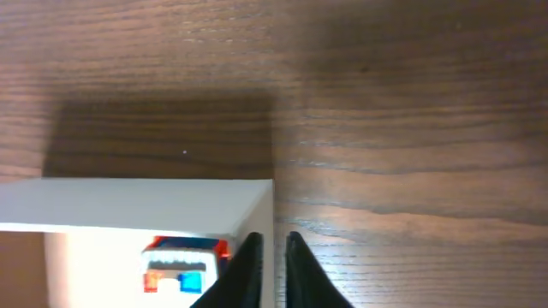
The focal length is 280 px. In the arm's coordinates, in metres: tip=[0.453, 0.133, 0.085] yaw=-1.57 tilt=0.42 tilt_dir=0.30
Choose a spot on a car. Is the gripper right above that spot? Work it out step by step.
Car: pixel (184, 261)
Where the gripper would land: (290, 199)
Offset right in the image ≈ -0.040 m
Offset up in the image ≈ -0.012 m
Image right, in the arm's axes = (cos(yaw), sin(yaw)) = (cos(-1.57), sin(-1.57)) = (0.001, -1.000)
Image up, in the arm's axes = (-sin(yaw), cos(yaw)) = (1.000, 0.001)
Move = offset right × image right + offset up × image up = -0.040 × (0.001, -1.000) + (-0.012) × (1.000, 0.001) = (-0.012, 0.040) m
Target = tip + move = (0.453, 0.133) + (-0.012, 0.040) = (0.441, 0.173) m
Distance to move = √((-0.012)² + 0.040²) = 0.042 m
Lined up (within 0.02 m)? 0.042 ≥ 0.02, so no
